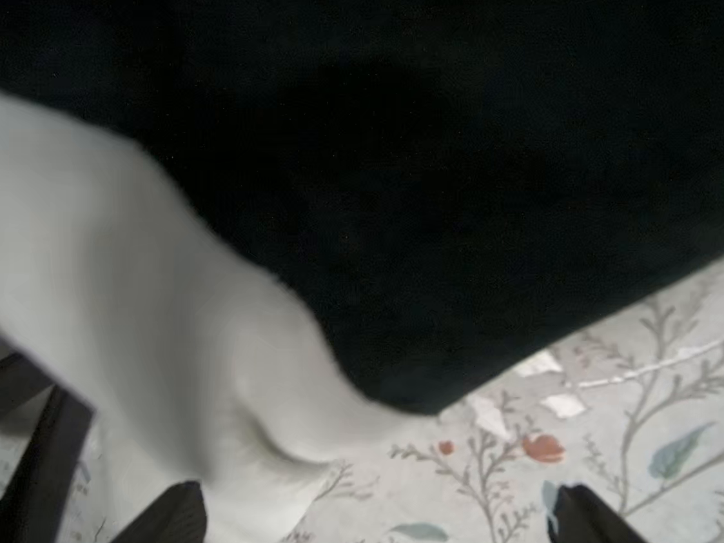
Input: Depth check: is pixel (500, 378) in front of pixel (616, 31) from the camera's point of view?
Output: no
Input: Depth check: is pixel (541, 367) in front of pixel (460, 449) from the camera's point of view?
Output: yes
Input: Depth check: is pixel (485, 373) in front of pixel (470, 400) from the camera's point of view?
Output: yes
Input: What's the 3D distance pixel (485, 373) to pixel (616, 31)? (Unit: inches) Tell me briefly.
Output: Roughly 3.3 inches.
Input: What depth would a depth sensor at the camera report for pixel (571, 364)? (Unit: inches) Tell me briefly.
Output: Estimated at 5.1 inches.
